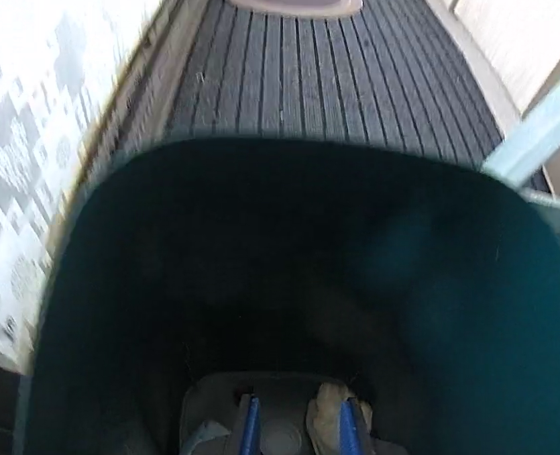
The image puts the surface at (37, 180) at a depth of twenty-six centimetres.
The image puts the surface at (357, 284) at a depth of twenty-seven centimetres.
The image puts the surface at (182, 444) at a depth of thirty-two centimetres.
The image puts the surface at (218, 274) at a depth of twenty-five centimetres.
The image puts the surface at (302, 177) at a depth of twenty centimetres.
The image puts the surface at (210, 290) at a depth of twenty-six centimetres.
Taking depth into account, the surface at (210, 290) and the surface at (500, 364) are eighteen centimetres apart.
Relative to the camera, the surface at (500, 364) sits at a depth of twenty centimetres.
